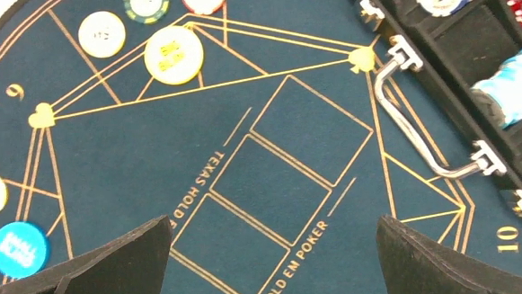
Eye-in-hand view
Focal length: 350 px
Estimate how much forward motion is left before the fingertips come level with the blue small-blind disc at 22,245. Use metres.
The blue small-blind disc at 22,245: 0.075 metres.

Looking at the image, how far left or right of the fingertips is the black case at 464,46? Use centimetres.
Close to 15.8 centimetres right.

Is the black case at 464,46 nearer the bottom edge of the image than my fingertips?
No.

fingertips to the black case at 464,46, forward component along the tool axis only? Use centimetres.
19.5 centimetres more.

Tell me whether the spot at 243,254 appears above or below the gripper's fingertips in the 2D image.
The spot at 243,254 appears below the gripper's fingertips in the 2D image.

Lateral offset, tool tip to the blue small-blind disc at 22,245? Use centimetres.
Approximately 22.9 centimetres left.

